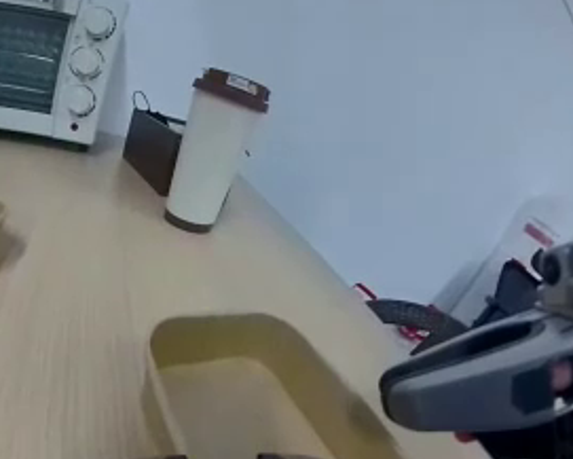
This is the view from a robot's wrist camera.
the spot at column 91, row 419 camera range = 125 mm.
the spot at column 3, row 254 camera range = 196 mm.
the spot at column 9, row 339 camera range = 137 mm.
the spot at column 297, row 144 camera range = 930 mm.
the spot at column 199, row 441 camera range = 142 mm.
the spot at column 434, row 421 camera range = 129 mm.
